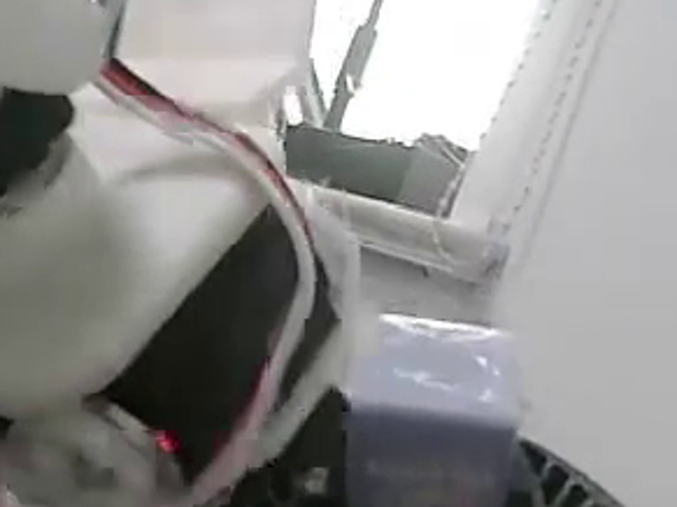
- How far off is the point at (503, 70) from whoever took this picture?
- 67.3 cm
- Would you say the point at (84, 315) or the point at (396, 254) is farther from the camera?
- the point at (396, 254)
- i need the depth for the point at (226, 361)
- 12.4 cm
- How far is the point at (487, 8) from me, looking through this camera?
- 93.0 cm
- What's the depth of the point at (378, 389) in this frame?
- 11.4 cm
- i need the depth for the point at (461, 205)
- 65.1 cm
